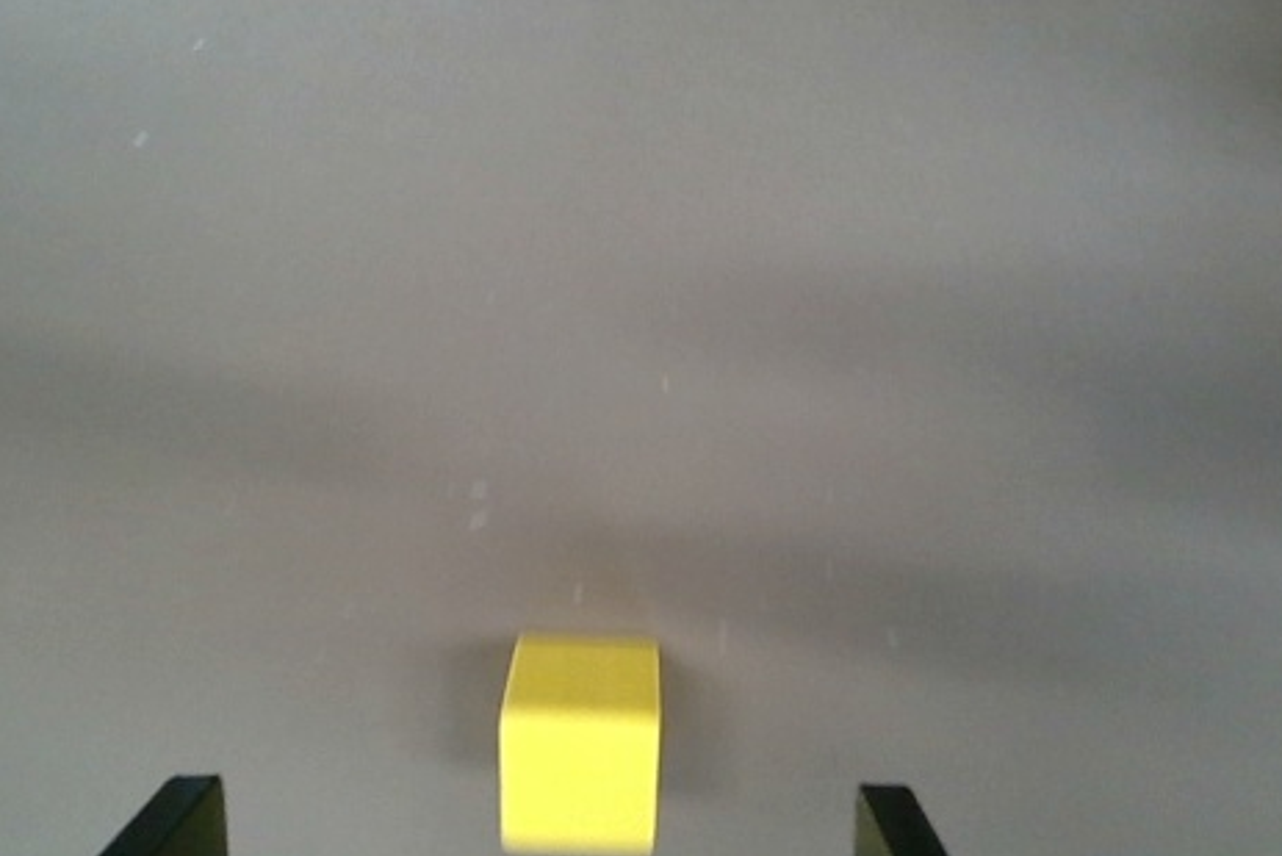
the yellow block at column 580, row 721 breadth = 0.049 meters.
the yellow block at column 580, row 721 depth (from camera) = 0.333 meters.
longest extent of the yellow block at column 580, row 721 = 0.070 meters.
